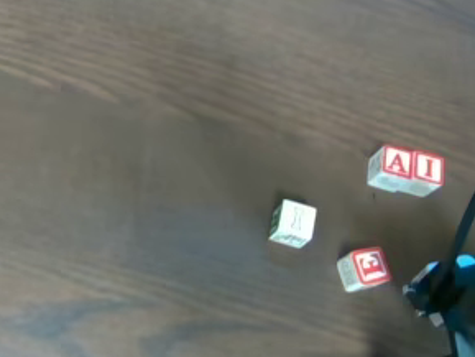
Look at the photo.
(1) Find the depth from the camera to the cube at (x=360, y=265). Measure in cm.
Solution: 45.2
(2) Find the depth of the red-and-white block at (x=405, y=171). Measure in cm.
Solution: 48.7
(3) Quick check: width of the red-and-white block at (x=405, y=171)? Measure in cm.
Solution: 4.0
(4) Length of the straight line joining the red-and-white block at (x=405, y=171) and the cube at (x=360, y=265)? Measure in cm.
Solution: 10.5
